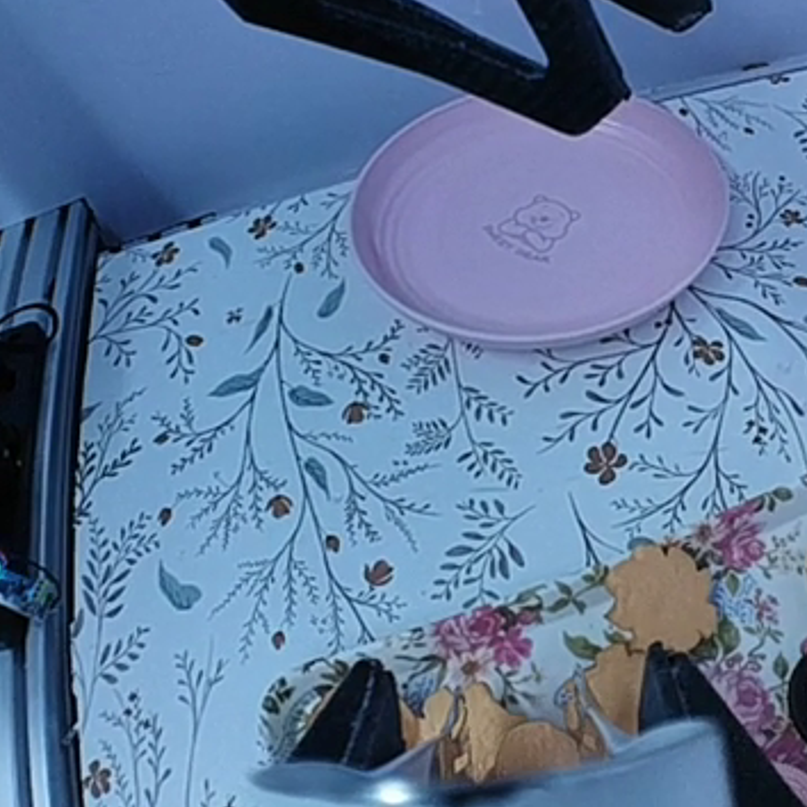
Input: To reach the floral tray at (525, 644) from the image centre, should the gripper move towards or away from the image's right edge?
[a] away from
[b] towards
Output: b
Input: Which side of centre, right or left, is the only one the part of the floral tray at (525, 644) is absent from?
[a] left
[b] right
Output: a
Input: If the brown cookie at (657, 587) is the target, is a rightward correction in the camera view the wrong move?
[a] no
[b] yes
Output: a
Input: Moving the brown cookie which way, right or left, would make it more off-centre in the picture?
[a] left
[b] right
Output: b
